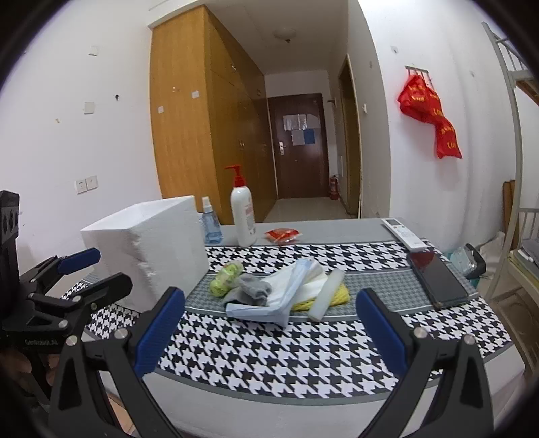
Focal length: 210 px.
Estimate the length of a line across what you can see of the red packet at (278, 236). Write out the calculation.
Real span ≈ 8.4 cm
Edge pixels: (266, 236), (298, 236)
Span in the image = 298 − 266 = 32 px
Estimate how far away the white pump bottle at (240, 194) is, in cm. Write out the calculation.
Real span ≈ 20.0 cm
Edge pixels: (236, 165), (248, 246)
Span in the image = √((248 − 236)² + (246 − 165)²) = 82 px
Depth = focal length × real span ÷ span in the image = 210 × 20.0 ÷ 82 = 51.2 cm
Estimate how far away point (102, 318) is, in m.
0.270
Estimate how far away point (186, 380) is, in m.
0.181
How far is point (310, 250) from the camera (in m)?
0.459
